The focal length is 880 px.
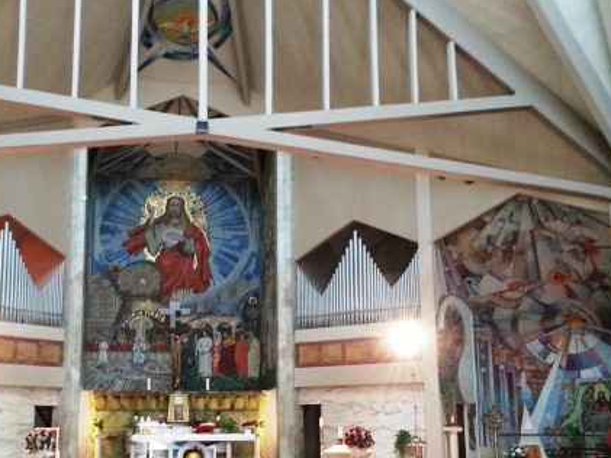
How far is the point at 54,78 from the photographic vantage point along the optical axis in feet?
50.9

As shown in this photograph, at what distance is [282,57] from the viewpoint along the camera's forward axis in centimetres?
1677

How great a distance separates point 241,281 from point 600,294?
32.1ft

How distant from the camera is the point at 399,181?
1815 centimetres

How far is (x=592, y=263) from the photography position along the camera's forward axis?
15536 mm

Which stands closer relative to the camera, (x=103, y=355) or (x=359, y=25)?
(x=359, y=25)

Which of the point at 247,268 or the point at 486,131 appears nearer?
the point at 486,131

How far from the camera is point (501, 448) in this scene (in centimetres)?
1609

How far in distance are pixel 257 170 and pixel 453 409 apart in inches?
367

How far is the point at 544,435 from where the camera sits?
51.6 feet

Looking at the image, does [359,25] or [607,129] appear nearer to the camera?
[607,129]

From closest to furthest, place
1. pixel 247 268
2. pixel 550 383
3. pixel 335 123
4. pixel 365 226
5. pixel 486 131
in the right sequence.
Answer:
pixel 335 123
pixel 486 131
pixel 550 383
pixel 365 226
pixel 247 268

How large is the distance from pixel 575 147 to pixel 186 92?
977 cm

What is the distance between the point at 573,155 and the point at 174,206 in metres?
12.7

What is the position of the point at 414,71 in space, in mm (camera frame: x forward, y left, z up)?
(11058, -1331, 1933)

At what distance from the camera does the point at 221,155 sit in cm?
2322

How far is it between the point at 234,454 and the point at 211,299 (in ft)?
13.8

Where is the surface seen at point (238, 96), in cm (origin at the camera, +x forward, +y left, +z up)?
(1984, 151, 297)

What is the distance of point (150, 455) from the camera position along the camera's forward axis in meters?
16.2

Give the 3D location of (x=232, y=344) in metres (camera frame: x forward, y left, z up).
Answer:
(21.98, 1.83, -2.90)

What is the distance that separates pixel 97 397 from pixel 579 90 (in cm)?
1355

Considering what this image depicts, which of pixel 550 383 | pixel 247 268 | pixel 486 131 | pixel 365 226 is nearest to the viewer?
pixel 486 131

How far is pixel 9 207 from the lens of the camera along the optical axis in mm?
17772
